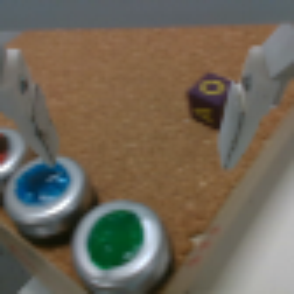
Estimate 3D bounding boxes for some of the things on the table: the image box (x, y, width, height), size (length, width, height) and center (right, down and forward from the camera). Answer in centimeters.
purple letter cube: [189, 74, 42, 56]; [3.5, 3.5, 3.6]; [6.6, -4.1, 35.4] cm

